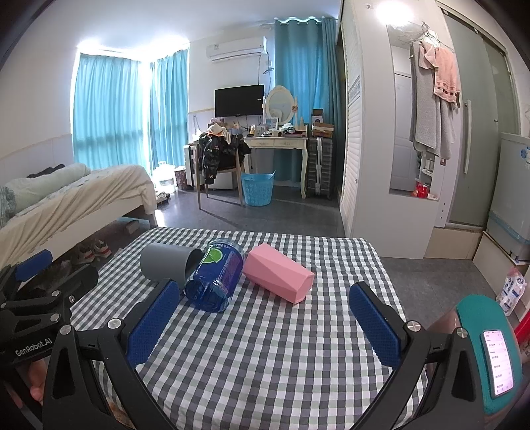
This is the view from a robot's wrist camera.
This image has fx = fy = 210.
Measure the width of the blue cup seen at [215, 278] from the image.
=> Best guess: 61 millimeters.
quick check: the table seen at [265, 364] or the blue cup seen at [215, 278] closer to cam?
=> The table, by the look of it.
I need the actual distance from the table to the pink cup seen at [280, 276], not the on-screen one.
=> I get 124 millimeters.
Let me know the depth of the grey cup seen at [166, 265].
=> Somewhere near 285 millimeters.
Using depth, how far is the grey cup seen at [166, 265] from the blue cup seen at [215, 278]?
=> Best guess: 94 millimeters.
